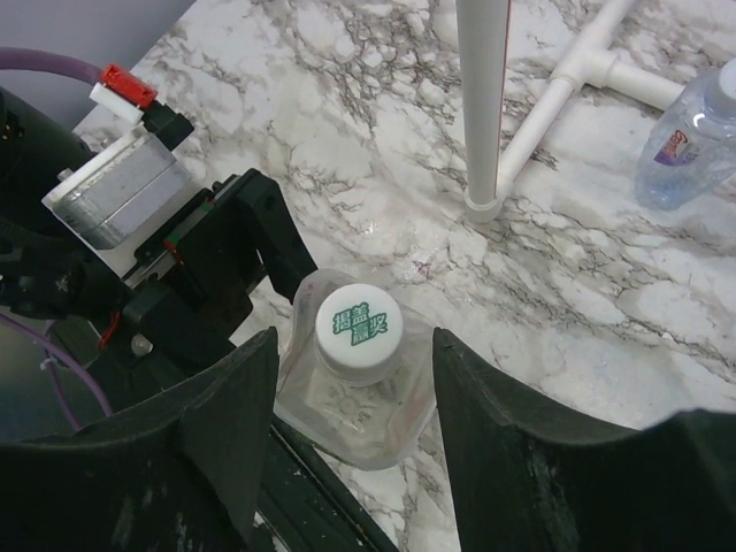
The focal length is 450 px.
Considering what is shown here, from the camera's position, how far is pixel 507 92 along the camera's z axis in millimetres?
493

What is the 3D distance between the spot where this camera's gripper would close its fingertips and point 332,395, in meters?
0.040

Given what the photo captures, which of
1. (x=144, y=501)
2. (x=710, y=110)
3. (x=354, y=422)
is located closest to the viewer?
(x=144, y=501)

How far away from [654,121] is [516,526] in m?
0.504

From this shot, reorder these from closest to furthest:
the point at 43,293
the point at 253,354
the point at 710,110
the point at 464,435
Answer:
the point at 464,435, the point at 253,354, the point at 710,110, the point at 43,293

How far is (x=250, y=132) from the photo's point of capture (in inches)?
22.25

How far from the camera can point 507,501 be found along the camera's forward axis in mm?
64

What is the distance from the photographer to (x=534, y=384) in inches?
16.51

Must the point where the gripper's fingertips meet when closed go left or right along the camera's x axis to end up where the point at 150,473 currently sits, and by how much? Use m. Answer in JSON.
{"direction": "left", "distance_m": 0.025}

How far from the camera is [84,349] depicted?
549 millimetres

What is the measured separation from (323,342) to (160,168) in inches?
3.64

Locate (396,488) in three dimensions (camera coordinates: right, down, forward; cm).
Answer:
(2.3, 19.9, 42.8)

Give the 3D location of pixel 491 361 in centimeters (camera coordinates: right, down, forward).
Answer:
(11.5, 7.9, 43.3)

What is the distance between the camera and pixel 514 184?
0.467 m

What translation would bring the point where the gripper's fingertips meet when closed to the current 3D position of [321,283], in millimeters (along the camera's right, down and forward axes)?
(-17, -18, 59)

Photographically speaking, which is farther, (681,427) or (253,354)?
(253,354)

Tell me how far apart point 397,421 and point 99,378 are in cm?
49.1

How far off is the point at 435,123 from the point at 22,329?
47.3 cm

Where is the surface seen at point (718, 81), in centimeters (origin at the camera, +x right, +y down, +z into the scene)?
(20.8, -11.9, 26.8)

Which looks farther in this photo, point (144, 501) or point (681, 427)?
point (144, 501)

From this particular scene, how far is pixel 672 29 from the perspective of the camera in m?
0.465

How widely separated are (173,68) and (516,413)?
700 millimetres

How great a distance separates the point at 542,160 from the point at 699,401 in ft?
0.871

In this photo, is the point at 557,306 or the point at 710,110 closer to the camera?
the point at 710,110

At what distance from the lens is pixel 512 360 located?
1.407 ft

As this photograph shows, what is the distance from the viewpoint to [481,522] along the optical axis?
0.263 ft

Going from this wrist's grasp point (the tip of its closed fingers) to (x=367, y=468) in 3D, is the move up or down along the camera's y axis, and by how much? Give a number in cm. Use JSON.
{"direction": "down", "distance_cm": 6.1}
